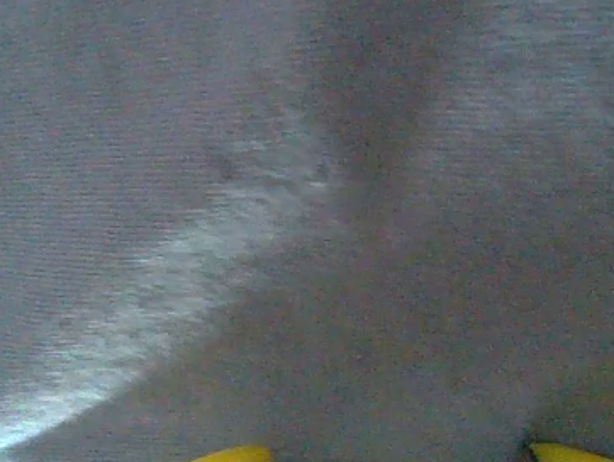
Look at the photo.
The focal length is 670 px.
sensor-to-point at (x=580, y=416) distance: 85 millimeters
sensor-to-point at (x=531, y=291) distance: 80 millimeters
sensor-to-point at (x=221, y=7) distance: 81 millimeters
